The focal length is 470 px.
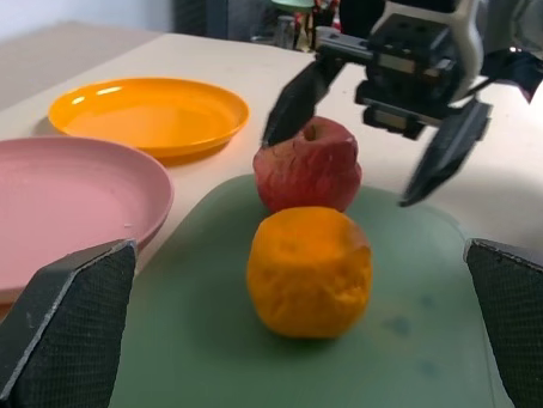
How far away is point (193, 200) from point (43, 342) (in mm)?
305

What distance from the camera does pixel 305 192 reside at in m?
0.308

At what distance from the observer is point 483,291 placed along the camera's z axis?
9.3 cm

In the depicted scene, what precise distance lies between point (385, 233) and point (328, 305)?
132 millimetres

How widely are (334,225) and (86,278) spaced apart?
0.180m

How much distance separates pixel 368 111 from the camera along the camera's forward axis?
306 millimetres

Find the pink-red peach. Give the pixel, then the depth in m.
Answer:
(307,164), 0.303 m

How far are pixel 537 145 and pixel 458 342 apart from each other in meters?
0.369

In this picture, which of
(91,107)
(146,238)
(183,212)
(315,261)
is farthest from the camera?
(91,107)

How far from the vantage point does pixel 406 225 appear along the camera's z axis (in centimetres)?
35.3

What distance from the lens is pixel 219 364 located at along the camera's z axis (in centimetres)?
23.0

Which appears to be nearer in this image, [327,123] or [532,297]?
[532,297]

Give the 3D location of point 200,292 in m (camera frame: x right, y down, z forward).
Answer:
(-0.041, 0.052, 0.273)

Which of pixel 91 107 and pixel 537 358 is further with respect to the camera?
pixel 91 107

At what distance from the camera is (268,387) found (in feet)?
0.728

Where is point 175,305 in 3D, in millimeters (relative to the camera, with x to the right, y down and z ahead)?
(-54, 57, 262)

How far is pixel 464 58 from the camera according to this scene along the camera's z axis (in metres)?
0.258

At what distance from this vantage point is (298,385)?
0.224 meters
